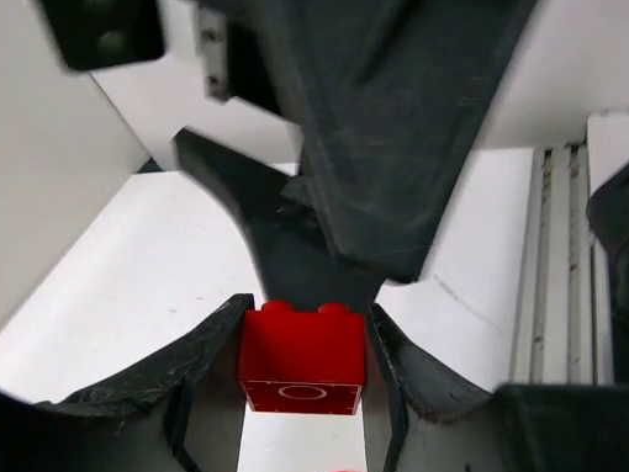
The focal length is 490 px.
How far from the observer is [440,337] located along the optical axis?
44.9cm

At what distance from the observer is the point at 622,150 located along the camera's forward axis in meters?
0.532

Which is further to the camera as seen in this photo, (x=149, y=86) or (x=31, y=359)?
(x=149, y=86)

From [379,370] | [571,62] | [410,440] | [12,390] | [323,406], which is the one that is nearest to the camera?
[410,440]

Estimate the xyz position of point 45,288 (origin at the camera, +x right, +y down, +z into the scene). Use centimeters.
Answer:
(-41.1, 8.1, 73.9)

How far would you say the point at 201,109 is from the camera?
80.9 centimetres

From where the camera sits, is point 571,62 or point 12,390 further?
point 12,390

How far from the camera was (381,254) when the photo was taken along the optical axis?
72 millimetres

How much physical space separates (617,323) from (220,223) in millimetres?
507

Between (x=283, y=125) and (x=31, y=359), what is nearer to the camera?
(x=31, y=359)

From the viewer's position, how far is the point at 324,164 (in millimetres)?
78

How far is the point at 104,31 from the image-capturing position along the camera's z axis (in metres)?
0.179

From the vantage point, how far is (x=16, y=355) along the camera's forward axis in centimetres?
64.8

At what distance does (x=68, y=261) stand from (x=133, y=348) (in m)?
0.275

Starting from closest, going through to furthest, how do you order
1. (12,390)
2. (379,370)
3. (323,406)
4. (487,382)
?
(379,370), (323,406), (487,382), (12,390)

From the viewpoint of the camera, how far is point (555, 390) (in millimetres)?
33

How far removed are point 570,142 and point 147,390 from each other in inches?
26.02

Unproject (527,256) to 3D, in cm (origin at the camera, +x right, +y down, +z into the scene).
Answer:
(21.6, 2.1, 48.6)

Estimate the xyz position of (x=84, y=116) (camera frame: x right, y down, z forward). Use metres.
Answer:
(-0.383, -0.199, 0.820)

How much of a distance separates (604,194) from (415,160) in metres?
0.313

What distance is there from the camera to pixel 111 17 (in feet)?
0.583

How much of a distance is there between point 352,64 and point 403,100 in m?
0.011
